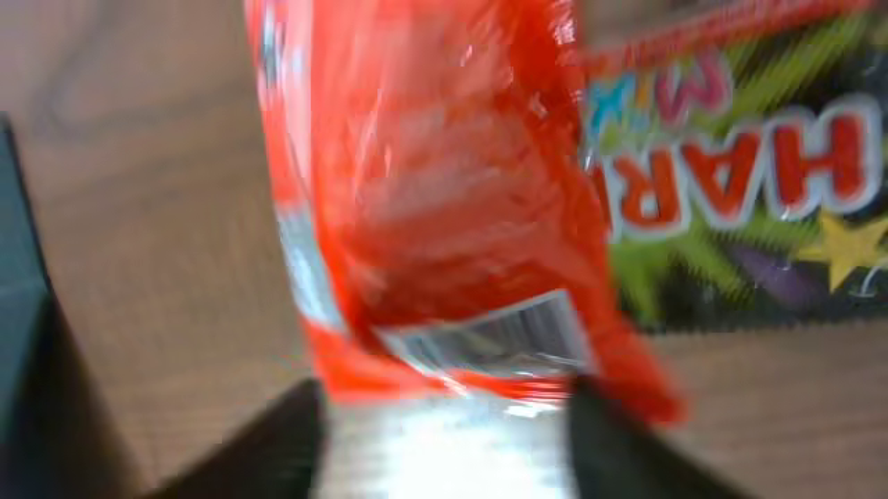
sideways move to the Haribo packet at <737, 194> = 70 mm right
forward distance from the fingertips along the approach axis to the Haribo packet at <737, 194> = 30 mm
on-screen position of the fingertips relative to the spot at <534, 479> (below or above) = above
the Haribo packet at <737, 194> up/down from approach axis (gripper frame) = 39 mm up
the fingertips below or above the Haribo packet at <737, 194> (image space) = below
